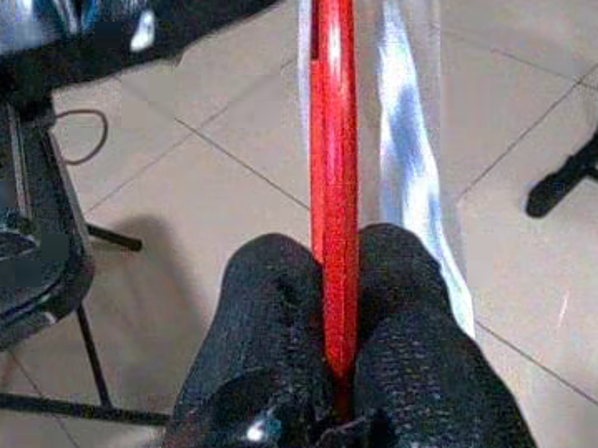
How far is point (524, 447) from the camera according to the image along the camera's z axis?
6.3cm

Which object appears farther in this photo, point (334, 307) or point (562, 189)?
point (562, 189)

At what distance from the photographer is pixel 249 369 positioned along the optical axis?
0.07 m

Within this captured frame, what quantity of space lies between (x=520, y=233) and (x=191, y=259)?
55.9cm

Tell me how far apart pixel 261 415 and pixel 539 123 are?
1.22 meters

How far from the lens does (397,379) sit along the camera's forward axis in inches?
2.53

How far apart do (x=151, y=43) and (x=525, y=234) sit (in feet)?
3.27

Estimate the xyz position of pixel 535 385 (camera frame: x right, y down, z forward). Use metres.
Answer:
(0.321, 0.219, 0.912)

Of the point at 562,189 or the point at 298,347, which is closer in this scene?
the point at 298,347

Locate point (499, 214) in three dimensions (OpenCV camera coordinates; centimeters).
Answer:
(32.5, -1.6, 108.1)

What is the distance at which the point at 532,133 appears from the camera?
1170 mm

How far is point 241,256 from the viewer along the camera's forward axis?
0.285ft

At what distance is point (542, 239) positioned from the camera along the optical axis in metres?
1.04

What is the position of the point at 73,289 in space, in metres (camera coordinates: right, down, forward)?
(-0.264, 0.077, 0.775)

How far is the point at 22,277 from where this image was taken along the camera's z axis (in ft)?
2.53

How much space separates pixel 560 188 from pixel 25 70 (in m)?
1.04

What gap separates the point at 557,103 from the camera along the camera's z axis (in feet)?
3.94

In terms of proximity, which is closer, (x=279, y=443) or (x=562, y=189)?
(x=279, y=443)

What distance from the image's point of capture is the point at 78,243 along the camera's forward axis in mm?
804

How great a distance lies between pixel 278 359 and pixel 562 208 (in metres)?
1.09
